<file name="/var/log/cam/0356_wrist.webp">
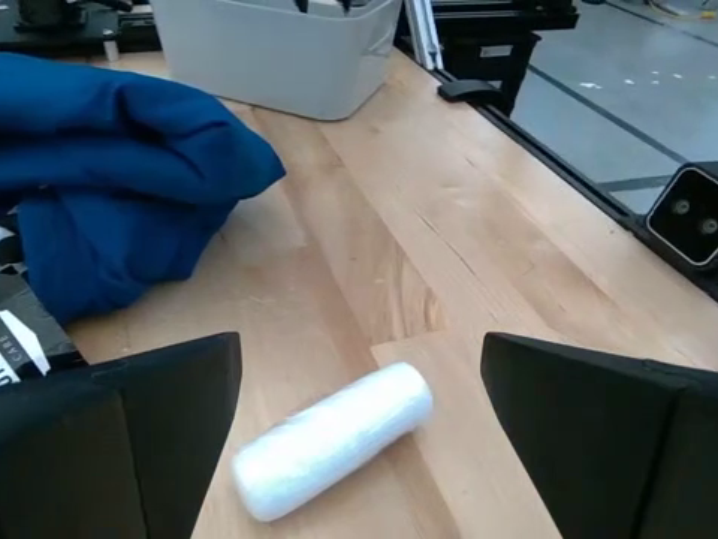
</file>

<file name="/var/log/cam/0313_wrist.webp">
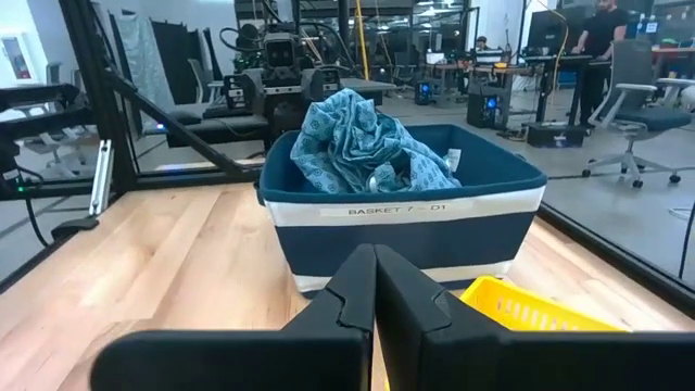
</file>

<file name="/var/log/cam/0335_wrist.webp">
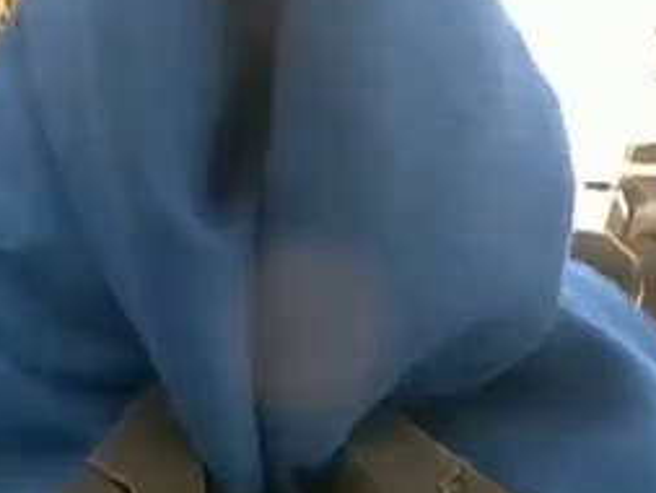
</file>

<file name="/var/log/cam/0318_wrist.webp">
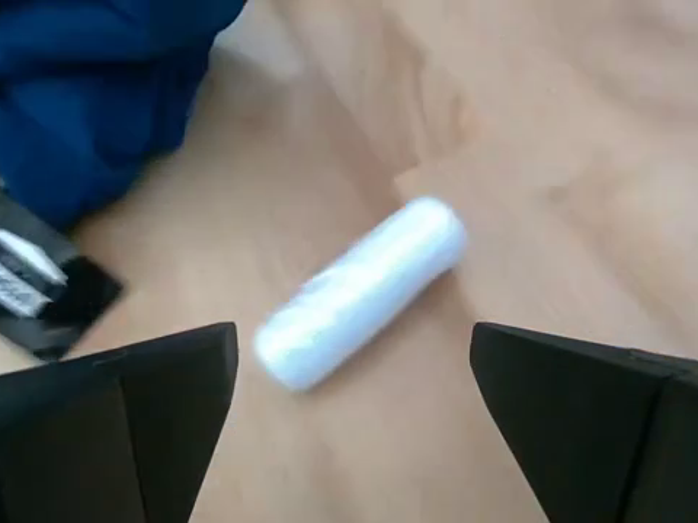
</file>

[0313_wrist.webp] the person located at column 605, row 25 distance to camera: 354.2 cm
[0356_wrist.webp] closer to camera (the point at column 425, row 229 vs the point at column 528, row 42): the point at column 425, row 229
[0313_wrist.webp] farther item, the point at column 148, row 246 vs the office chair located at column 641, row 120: the office chair located at column 641, row 120
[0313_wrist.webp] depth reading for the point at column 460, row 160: 54.4 cm
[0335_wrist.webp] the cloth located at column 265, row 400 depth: 8.2 cm
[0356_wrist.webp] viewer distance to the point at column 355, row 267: 26.6 cm
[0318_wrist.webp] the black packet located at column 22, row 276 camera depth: 17.0 cm
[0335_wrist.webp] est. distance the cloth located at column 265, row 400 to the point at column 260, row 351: 0.5 cm
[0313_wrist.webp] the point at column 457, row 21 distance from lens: 486.0 cm
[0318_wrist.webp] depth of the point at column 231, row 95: 22.6 cm
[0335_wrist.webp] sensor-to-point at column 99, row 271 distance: 8.6 cm
